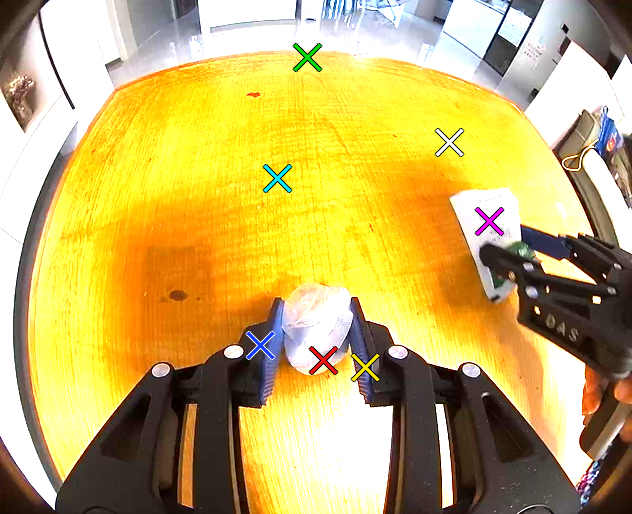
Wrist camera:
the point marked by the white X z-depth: 21.2 cm
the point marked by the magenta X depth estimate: 15.2 cm
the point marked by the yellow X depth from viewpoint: 7.2 cm
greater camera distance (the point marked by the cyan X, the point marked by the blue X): the point marked by the cyan X
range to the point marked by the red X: 9.2 cm
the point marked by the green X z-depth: 25.2 cm
